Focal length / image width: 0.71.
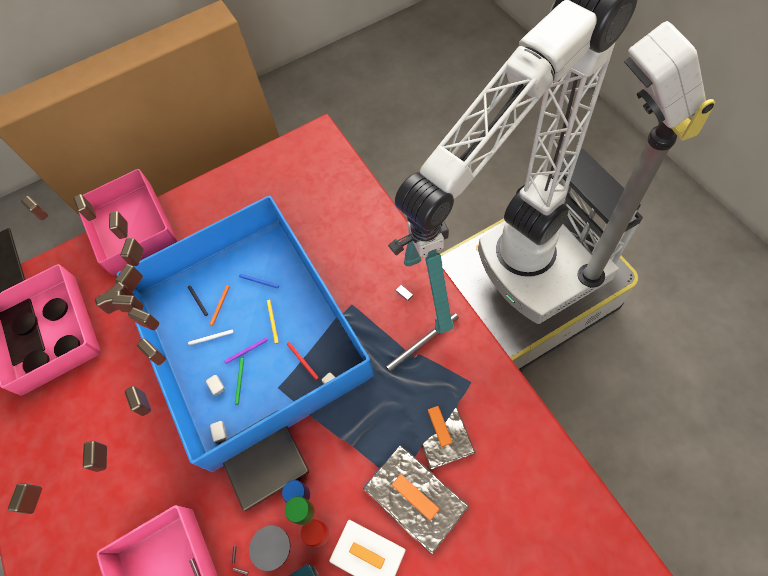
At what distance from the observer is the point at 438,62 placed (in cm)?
308.3

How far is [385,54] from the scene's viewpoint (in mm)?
3150

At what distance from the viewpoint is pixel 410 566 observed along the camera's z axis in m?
1.247

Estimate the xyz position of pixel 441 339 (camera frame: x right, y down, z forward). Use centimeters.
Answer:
(15.6, 13.9, 149.1)

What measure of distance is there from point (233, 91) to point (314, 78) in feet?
2.622

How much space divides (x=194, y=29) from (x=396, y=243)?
1.566 m

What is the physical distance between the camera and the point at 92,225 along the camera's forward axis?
1.754 meters

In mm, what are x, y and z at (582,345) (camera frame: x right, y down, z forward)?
(815, 236, 2261)

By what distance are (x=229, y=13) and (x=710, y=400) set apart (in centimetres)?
242.6

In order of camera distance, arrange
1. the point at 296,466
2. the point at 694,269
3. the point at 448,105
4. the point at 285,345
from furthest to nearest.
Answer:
the point at 448,105 → the point at 694,269 → the point at 285,345 → the point at 296,466

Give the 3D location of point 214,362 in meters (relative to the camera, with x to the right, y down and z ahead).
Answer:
(-0.465, 0.204, 1.510)

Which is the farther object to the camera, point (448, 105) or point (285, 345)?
point (448, 105)

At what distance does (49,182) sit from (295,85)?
1.389 m

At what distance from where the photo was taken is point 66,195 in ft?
7.874

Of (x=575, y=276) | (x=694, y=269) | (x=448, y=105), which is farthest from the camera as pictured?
(x=448, y=105)

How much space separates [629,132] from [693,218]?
554 millimetres

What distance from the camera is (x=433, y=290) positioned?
1299mm

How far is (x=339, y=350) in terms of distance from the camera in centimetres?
149.2

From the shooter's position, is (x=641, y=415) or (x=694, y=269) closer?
(x=641, y=415)

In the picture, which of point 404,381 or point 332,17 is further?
point 332,17

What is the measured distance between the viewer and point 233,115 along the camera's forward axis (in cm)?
252.9

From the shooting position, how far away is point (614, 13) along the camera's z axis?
1.046 m

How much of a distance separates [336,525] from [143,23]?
8.061 ft
